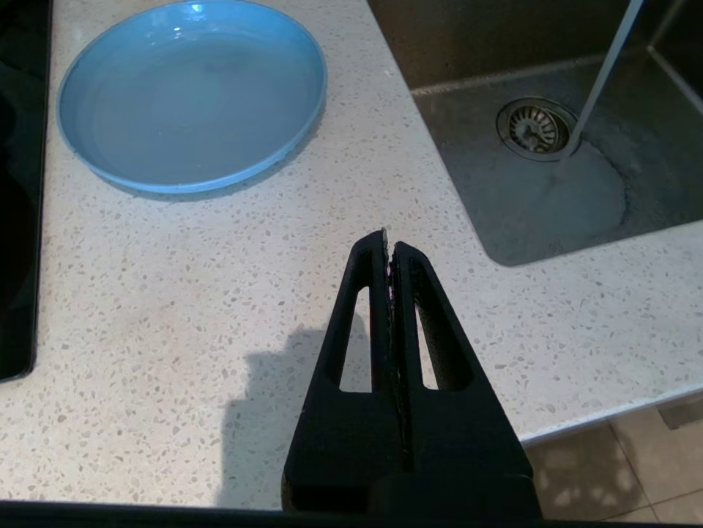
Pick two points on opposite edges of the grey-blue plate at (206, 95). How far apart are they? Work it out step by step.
True size ≈ 19.8 cm
Edges: (58, 108), (325, 85)
Size in the image = √((325 - 58)² + (108 - 85)²) = 268 px
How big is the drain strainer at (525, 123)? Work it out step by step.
True size ≈ 10.1 cm
Edges: (498, 113), (568, 141)
Size in the image = √((568 - 498)² + (141 - 113)²) = 75 px
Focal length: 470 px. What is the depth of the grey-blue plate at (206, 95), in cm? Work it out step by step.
Distance from the camera = focal length · true size / size in the image = 470 · 19.8 / 268 = 34.7 cm
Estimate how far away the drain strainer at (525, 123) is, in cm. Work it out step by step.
Distance from the camera = focal length · true size / size in the image = 470 · 10.1 / 75 = 63.3 cm
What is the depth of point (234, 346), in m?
0.293
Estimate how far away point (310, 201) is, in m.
0.339
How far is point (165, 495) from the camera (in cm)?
25.3
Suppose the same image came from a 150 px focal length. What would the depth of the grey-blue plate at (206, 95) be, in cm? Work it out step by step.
Distance from the camera = focal length · true size / size in the image = 150 · 19.8 / 268 = 11.1 cm
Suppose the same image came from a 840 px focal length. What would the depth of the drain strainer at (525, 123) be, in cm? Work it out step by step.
Distance from the camera = focal length · true size / size in the image = 840 · 10.1 / 75 = 113.1 cm
